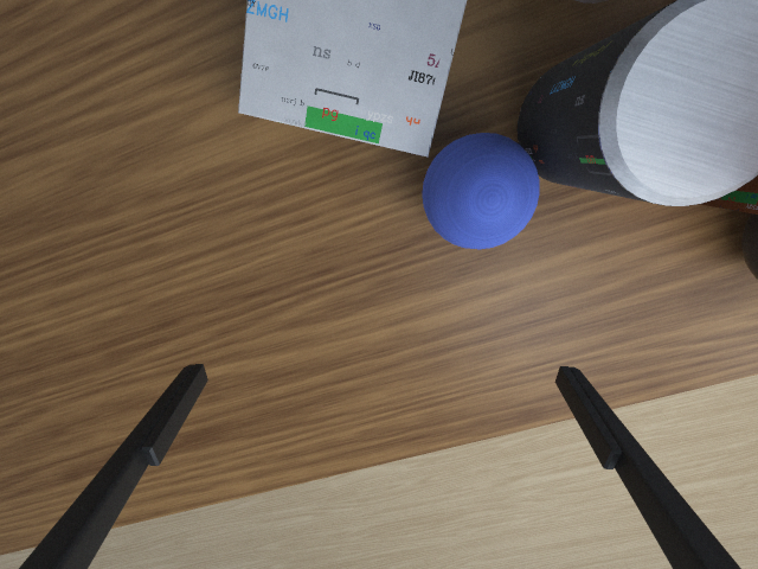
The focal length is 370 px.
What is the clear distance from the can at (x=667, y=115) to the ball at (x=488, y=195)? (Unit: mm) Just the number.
5
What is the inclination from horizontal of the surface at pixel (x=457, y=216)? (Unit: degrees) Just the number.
35
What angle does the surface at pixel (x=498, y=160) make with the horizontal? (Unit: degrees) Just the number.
36
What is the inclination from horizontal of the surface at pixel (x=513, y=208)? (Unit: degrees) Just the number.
23
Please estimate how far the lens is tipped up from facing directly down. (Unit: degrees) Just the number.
20
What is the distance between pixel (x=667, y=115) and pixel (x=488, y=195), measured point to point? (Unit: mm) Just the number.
75
